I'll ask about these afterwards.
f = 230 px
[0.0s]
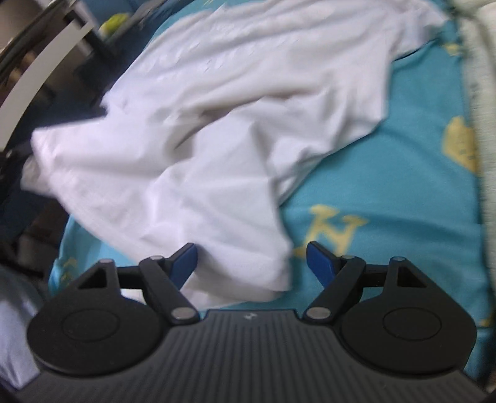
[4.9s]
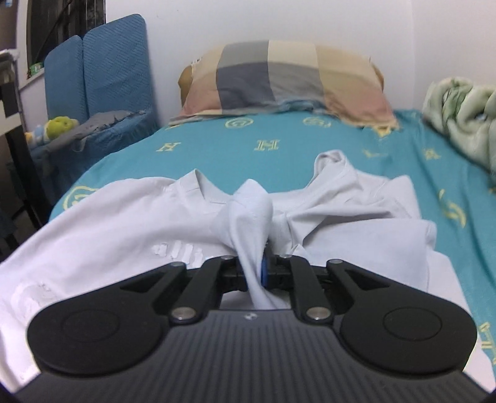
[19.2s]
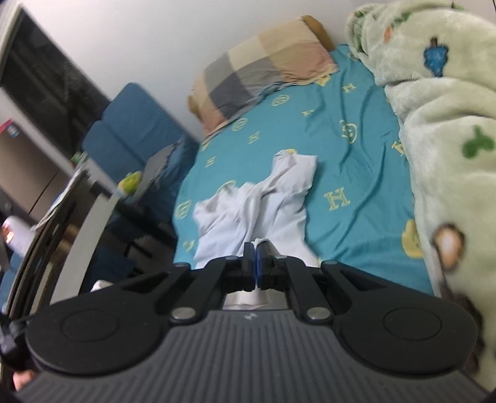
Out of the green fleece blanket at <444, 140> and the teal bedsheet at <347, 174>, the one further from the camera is the teal bedsheet.
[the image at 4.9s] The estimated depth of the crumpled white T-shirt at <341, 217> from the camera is 15.6 centimeters.
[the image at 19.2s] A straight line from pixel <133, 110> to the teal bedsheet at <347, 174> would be 135.8 centimeters long.
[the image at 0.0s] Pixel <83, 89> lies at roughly 115.2 centimeters from the camera.
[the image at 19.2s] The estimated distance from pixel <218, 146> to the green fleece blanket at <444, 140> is 82.1 centimeters.
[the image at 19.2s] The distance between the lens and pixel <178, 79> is 121.0 centimeters.
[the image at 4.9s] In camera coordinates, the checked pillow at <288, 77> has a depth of 67.0 centimeters.
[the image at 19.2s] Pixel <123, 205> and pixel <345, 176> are 89.6 centimeters apart.
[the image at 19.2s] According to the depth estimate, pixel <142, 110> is 129.0 centimeters from the camera.
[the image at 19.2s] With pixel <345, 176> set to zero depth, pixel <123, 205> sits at 45.9 centimeters.
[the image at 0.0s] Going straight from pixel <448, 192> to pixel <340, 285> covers 16.8 centimeters.
